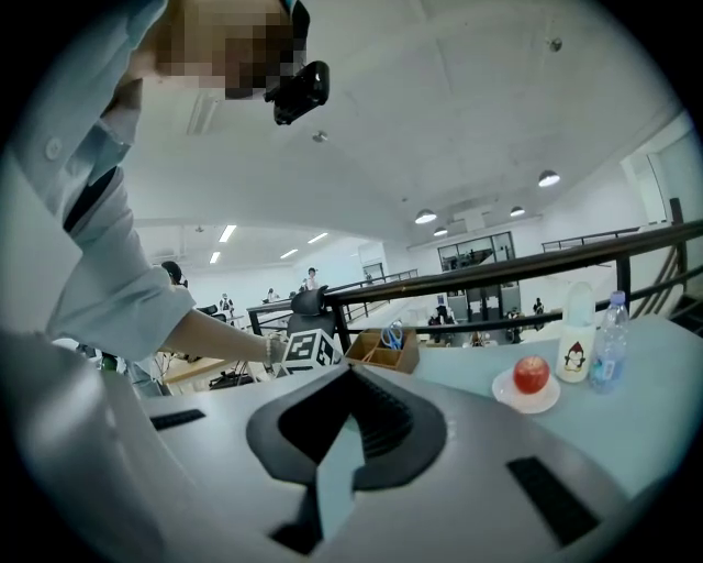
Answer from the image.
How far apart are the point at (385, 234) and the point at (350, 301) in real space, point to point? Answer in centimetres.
451.1
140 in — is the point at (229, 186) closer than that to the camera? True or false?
true
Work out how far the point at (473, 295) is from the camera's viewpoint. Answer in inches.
282.3
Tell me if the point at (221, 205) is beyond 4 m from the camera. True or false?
false
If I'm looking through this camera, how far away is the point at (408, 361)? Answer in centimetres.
44.6
